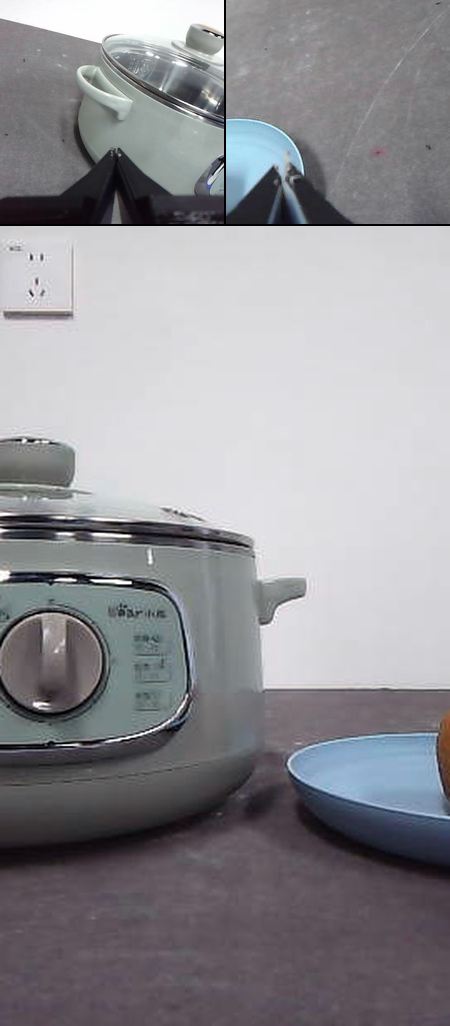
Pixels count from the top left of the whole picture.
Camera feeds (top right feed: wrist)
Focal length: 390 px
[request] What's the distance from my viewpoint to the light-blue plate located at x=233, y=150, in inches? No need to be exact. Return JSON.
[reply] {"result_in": 14}
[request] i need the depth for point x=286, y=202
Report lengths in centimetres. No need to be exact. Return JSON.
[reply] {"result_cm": 11}
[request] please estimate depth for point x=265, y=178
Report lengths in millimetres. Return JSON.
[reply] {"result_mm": 114}
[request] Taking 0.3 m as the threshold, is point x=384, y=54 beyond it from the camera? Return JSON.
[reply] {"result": true}
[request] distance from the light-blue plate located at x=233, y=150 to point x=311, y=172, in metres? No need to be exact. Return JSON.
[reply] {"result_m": 0.08}
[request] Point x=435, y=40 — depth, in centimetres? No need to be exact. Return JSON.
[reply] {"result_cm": 42}
